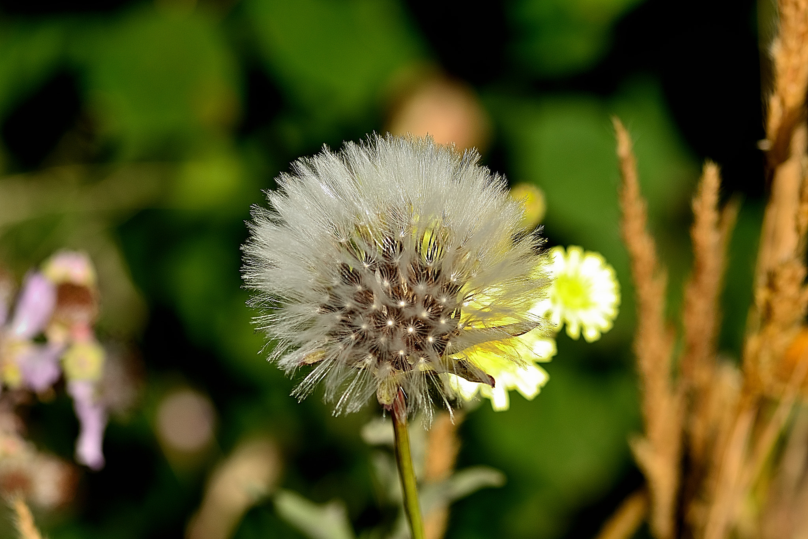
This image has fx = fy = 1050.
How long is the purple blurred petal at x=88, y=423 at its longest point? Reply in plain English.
The longest visible dimension of the purple blurred petal at x=88, y=423 is 1.4 cm.
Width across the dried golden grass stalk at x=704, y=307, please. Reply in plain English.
Width-wise, the dried golden grass stalk at x=704, y=307 comes in at 0.4 cm.
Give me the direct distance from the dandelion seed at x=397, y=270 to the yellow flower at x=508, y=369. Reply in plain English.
The distance separating the dandelion seed at x=397, y=270 and the yellow flower at x=508, y=369 is roughly 1.8 cm.
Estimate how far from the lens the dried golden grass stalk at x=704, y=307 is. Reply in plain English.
Relative to the camera, the dried golden grass stalk at x=704, y=307 sits at a depth of 14.6 cm.
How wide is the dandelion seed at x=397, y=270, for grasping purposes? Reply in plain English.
The dandelion seed at x=397, y=270 is roughly 3.5 cm across.
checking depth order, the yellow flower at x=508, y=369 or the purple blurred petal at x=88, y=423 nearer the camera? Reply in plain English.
Of the yellow flower at x=508, y=369 and the purple blurred petal at x=88, y=423, the one in front from the camera's view is the yellow flower.
